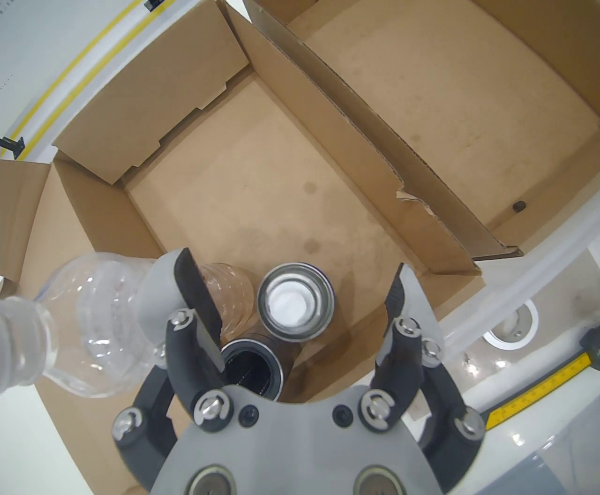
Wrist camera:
**Question:** What's the range from the camera to the surface at (201, 377)?
1) 23.4 cm 2) 7.2 cm 3) 15.8 cm 4) 10.7 cm
**Answer:** 2)

**Question:** What's the range from the camera to the surface at (66, 286)?
1) 31.2 cm 2) 20.0 cm 3) 12.8 cm 4) 8.2 cm
**Answer:** 4)

**Question:** What's the range from the camera to the surface at (377, 476)?
1) 1.1 cm 2) 1.8 cm 3) 2.9 cm 4) 4.7 cm
**Answer:** 4)

**Question:** What's the range from the camera to the surface at (168, 251)?
1) 12.0 cm 2) 6.0 cm 3) 24.3 cm
**Answer:** 3)

**Question:** What's the range from the camera to the surface at (308, 151)?
1) 37.5 cm 2) 63.0 cm 3) 106.0 cm 4) 22.3 cm
**Answer:** 4)

**Question:** What's the range from the camera to the surface at (152, 296)?
1) 9.5 cm 2) 6.5 cm 3) 3.1 cm 4) 4.4 cm
**Answer:** 1)

**Question:** how far away is the surface at (357, 59) from the camera in this shot
1) 181.9 cm 2) 90.0 cm 3) 22.1 cm 4) 44.6 cm
**Answer:** 3)

